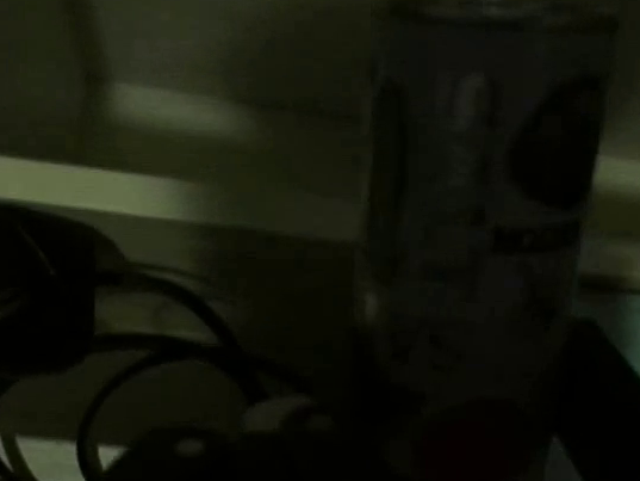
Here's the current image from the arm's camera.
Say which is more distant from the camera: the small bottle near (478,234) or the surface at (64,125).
surface at (64,125)
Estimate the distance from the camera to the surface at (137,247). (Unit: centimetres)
31.3
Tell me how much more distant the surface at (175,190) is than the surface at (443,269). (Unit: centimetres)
12.7
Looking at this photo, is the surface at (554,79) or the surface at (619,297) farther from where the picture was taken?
surface at (619,297)
